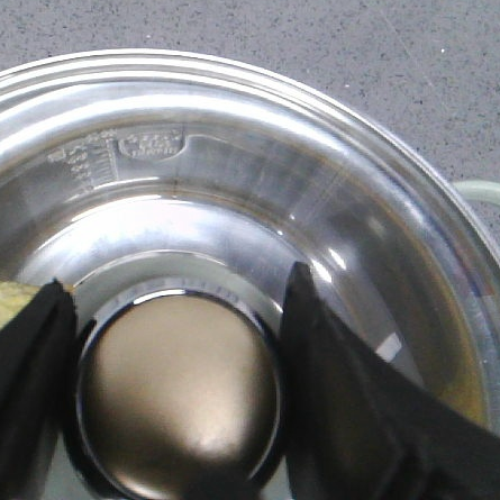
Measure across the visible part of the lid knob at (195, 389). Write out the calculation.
Real size ≈ 3.8 cm
Endpoints: (80, 427), (276, 363)
Size in the image = sqrt((276 - 80)^2 + (427 - 363)^2) = 206 px
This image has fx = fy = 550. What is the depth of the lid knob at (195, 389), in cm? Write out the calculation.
Depth = focal length * real size / size in the image = 550 * 3.8 / 206 = 10.1 cm
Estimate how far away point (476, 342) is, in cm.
19.1
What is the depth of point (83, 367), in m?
0.103
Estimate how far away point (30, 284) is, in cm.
24.0
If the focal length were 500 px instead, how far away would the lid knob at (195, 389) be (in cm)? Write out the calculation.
Depth = focal length * real size / size in the image = 500 * 3.8 / 206 = 9.2 cm
